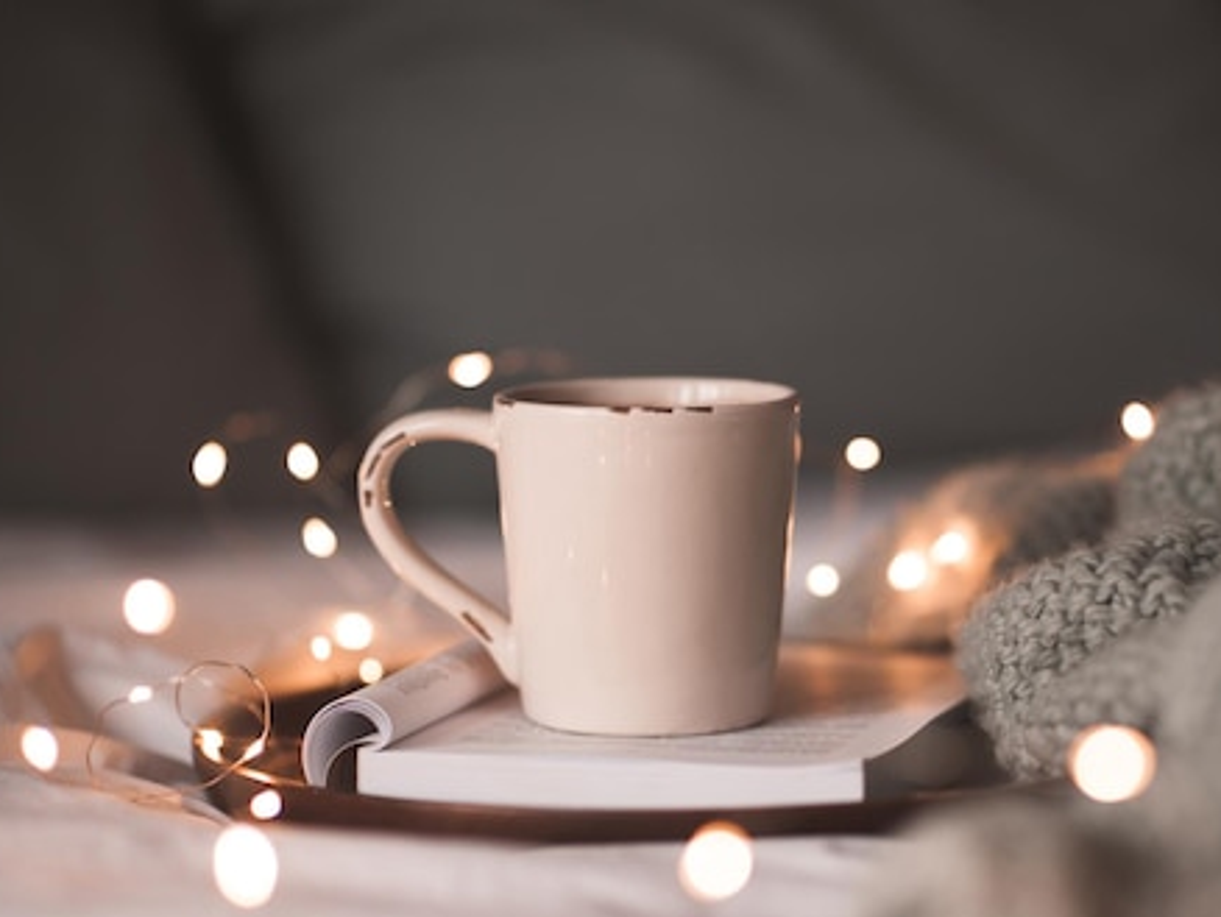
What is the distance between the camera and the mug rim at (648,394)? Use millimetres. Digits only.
808

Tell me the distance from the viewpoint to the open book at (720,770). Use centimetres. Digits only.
70.5

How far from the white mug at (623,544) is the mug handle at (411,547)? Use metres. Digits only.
0.087

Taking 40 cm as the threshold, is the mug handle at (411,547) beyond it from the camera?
Yep

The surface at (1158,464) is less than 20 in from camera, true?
Nope

